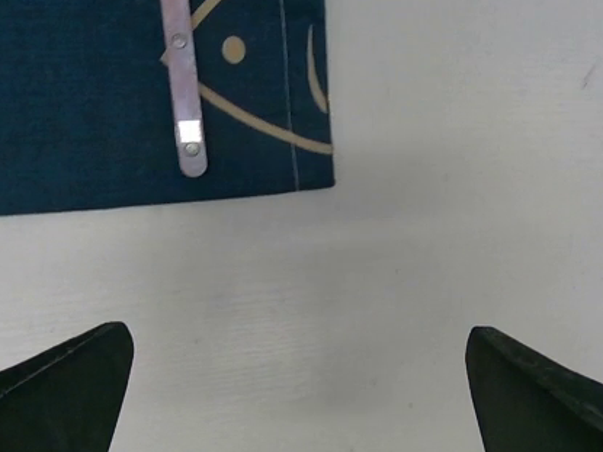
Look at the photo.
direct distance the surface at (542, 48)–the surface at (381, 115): 3.5 inches.
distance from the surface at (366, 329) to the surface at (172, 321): 3.8 inches.
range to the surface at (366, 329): 11.3 inches.
